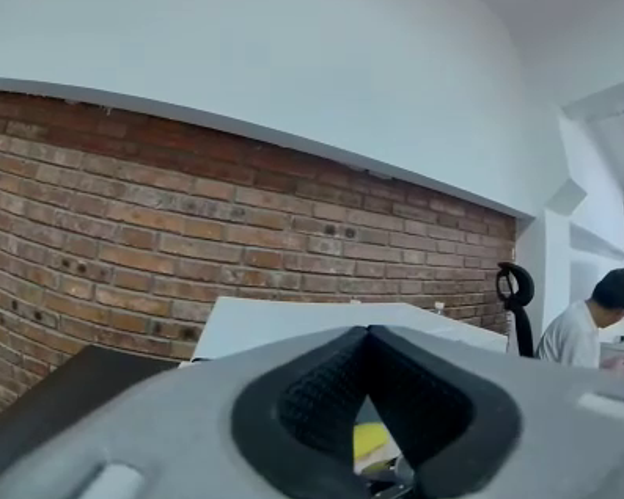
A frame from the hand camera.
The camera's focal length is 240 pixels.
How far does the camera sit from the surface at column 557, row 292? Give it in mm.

approx. 894 mm

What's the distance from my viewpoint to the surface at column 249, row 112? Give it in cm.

approx. 56.8 cm

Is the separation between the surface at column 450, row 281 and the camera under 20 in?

no

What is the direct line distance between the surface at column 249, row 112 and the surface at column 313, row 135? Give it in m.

approx. 0.184 m

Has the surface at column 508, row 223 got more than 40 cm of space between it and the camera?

yes

